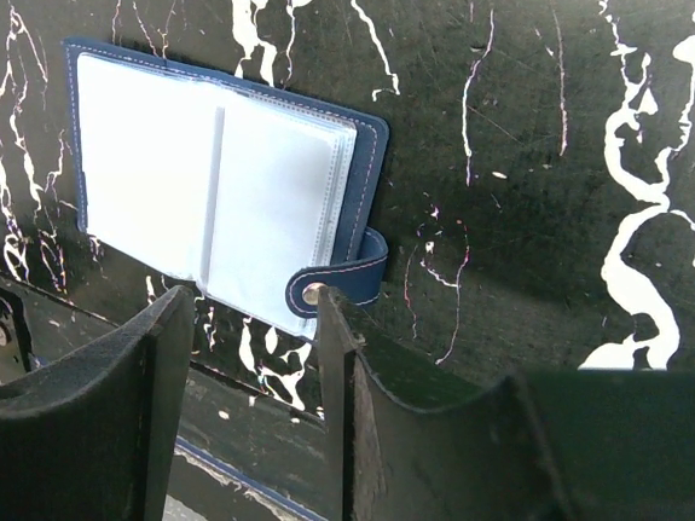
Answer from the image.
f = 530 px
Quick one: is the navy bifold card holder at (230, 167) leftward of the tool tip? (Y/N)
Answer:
Y
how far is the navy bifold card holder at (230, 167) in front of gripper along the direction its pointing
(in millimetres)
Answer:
about 77 mm
